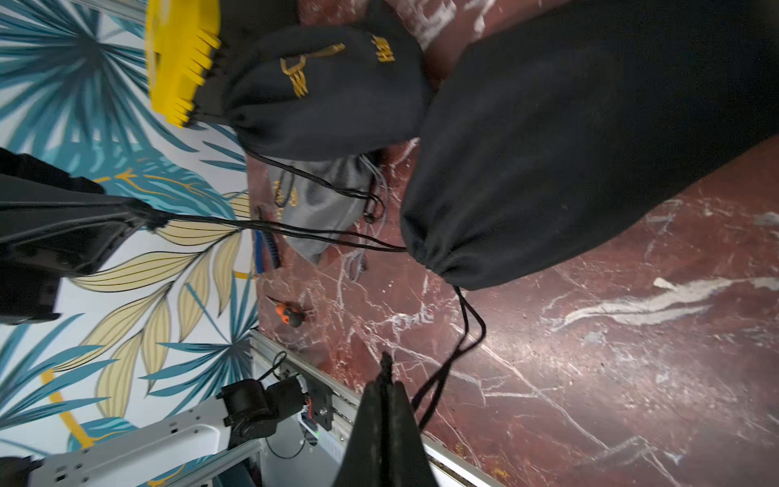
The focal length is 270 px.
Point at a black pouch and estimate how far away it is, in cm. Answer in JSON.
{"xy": [328, 88], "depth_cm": 24.0}
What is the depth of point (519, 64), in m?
0.17
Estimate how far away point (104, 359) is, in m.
0.58
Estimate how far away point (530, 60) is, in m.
0.17
